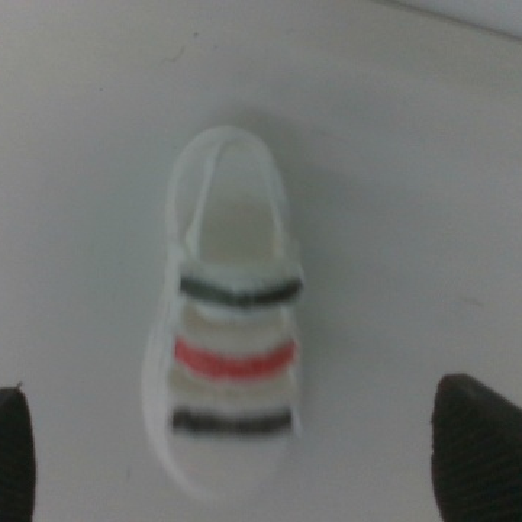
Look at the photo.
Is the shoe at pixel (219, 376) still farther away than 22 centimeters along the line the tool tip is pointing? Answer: no
